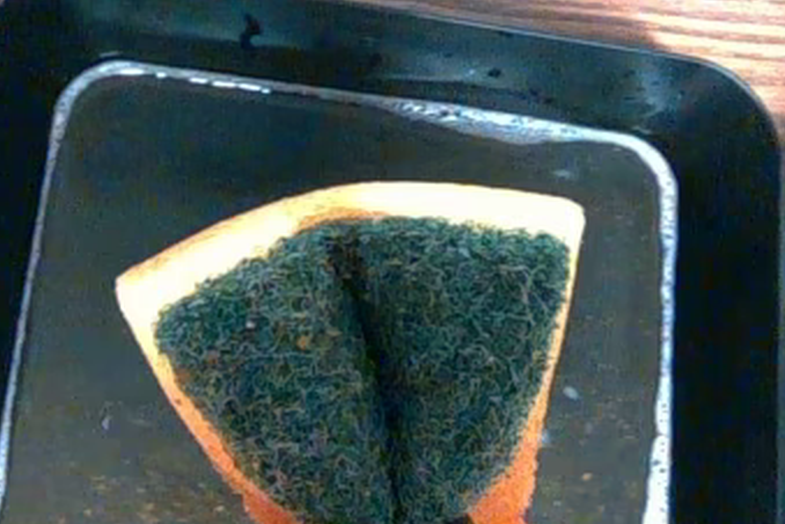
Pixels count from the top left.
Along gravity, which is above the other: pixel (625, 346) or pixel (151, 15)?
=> Pixel (151, 15).
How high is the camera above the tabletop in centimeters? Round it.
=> 20 centimetres.
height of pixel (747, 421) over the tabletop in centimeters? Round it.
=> 3 centimetres.
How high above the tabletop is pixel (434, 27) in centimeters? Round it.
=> 4 centimetres.
